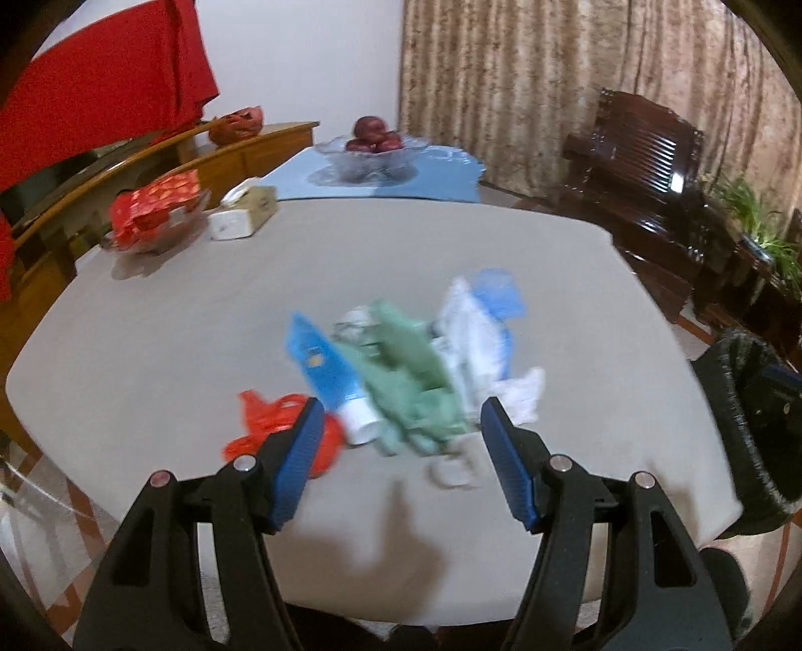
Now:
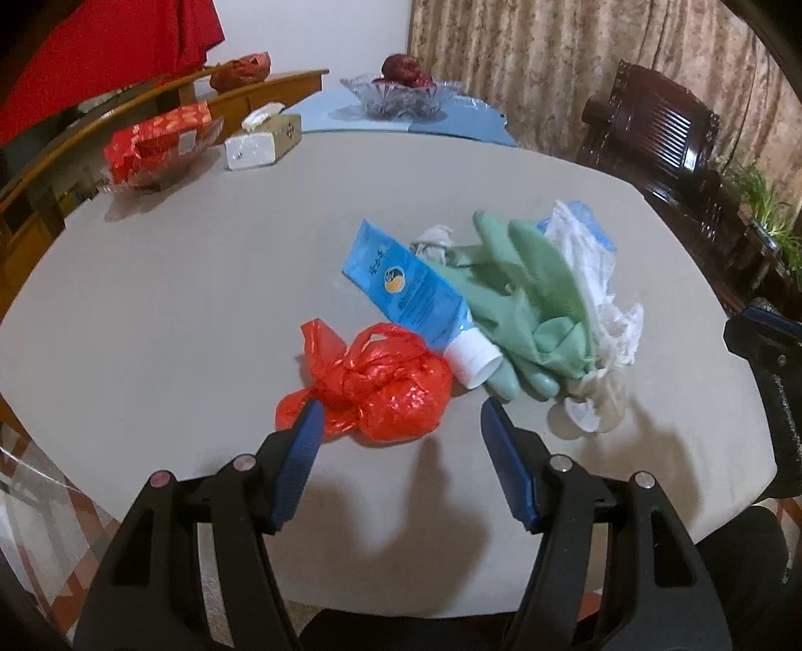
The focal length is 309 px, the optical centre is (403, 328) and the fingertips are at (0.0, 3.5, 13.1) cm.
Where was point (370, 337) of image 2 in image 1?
[282, 404]
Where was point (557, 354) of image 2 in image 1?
[427, 420]
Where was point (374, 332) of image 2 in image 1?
[286, 400]
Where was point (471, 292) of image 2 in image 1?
[365, 369]
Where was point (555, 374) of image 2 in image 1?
[430, 435]
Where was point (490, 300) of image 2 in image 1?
[378, 375]
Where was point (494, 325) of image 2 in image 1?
[381, 395]
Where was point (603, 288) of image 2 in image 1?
[489, 358]
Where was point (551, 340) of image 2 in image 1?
[424, 408]
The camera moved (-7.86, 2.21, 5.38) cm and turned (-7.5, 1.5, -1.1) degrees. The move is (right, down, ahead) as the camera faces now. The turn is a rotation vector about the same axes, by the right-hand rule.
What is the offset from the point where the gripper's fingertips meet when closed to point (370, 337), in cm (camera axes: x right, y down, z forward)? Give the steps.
Match in image 1: (282, 404)
Lens distortion: too large to triangulate
Depth ≈ 15.8 cm
Right of the camera = (x − centre x) × depth / focal length = (370 − 403) × 15.8 / 309 = -1.7 cm
Down from the camera = (y − centre y) × depth / focal length = (337 − 328) × 15.8 / 309 = 0.5 cm
From the fingertips = (right, down, depth) − fingertips = (-1.7, 0.5, 15.8) − (0.0, 3.5, 13.1) = (-1.7, -3.0, 2.7) cm
Is that point where the fingertips would close? no
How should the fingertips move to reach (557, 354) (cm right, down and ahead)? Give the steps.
Match in image 1: (427, 420)
Lens distortion: too large to triangulate
Depth ≈ 16.1 cm
Right of the camera ≈ 8.8 cm
Down from the camera ≈ 1.5 cm
From the fingertips = (right, down, depth) − fingertips = (8.8, 1.5, 16.1) − (0.0, 3.5, 13.1) = (8.8, -2.0, 3.0) cm
Is that point where the fingertips would close? no
